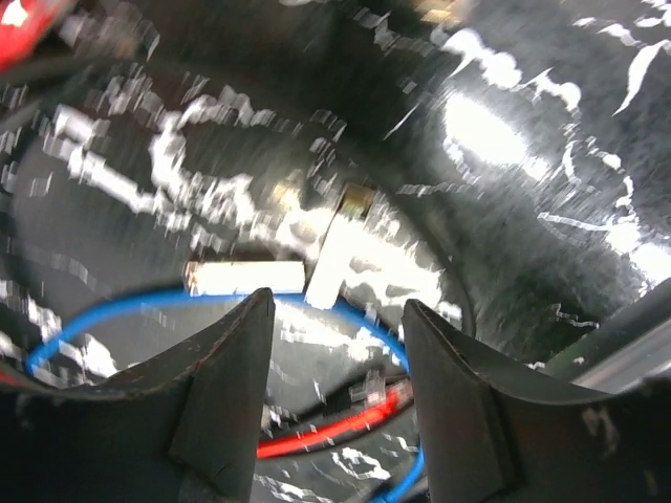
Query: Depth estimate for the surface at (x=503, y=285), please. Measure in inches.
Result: Maybe 7.4 inches.
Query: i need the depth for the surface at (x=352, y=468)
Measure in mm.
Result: Its depth is about 274 millimetres.
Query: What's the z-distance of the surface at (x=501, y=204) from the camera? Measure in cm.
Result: Somewhere near 16.9 centimetres.
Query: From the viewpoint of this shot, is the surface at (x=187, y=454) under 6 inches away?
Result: Yes
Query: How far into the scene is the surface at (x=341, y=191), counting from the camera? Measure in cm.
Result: Somewhere near 17.2 centimetres.
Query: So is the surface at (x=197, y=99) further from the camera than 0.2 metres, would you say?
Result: No
